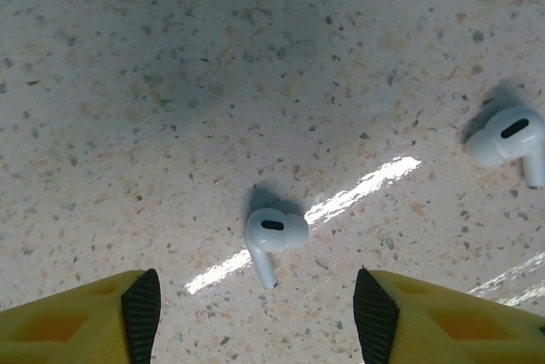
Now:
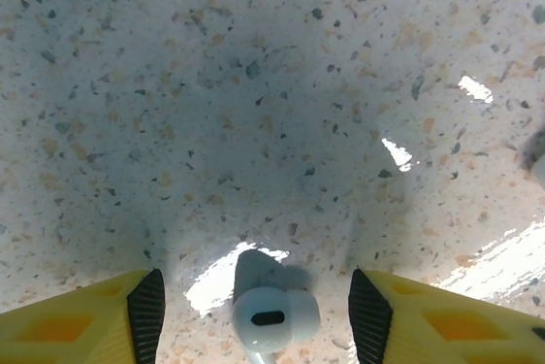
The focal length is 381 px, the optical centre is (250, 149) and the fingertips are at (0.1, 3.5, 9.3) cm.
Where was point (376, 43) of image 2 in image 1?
[366, 44]
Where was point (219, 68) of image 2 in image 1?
[259, 49]
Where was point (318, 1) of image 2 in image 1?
[330, 12]
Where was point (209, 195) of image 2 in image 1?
[241, 137]
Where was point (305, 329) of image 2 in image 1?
[297, 240]
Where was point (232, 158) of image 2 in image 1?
[260, 113]
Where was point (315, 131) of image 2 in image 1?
[319, 100]
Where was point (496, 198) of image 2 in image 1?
[442, 163]
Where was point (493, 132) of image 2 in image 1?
[441, 114]
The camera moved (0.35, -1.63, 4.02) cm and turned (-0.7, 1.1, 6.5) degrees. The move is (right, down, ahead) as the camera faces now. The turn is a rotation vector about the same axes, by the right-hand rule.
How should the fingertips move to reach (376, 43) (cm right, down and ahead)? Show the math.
In image 1: (366, 44)
Lens distortion: small
Without the rotation = (366, 44) rotated by (0.7, -1.1, -6.5) degrees = (346, 28)
Disparity in x = 346 − 376 = -30 px
Pixels from centre = 346 − 250 = 96 px
Depth = (focal length × move right − pixels from centre × move ahead) ÷ disparity = (381 × 0.35 − 96 × 4.02) ÷ (-30) = (133.35 − 385.92) ÷ (-30) = -252.57 ÷ (-30) = 8.4 cm
Right of the camera = (x − centre x) × depth ÷ focal length = (376 − 250) × 8.4 ÷ 381 = 2.8 cm
Down from the camera = (y − centre y) × depth ÷ focal length = (43 − 149) × 8.4 ÷ 381 = -2.3 cm
Offset = (right, down, depth) − fingertips = (2.8, -2.3, 8.4) − (0.1, 3.5, 9.3) = (2.7, -5.8, -0.9) cm
Between the fingers? no
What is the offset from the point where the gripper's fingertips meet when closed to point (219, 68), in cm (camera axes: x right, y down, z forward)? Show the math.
In image 1: (259, 49)
Lens distortion: small
Without the rotation = (259, 49) rotated by (0.7, -1.1, -6.5) degrees = (240, 44)
Disparity in y = 44 − 68 = -24 px
Pixels from centre = 44 − 149 = -105 px
Depth = (focal length × move down − pixels from centre × move ahead) ÷ disparity = (381 × (-1.63) − (-105) × 4.02) ÷ (-24) = (-621.03 − (-422.1)) ÷ (-24) = -198.93 ÷ (-24) = 8.3 cm
Right of the camera = (x − centre x) × depth ÷ focal length = (219 − 250) × 8.3 ÷ 381 = -0.7 cm
Down from the camera = (y − centre y) × depth ÷ focal length = (68 − 149) × 8.3 ÷ 381 = -1.8 cm
Offset = (right, down, depth) − fingertips = (-0.7, -1.8, 8.3) − (0.1, 3.5, 9.3) = (-0.8, -5.3, -1.0) cm
Between the fingers? no
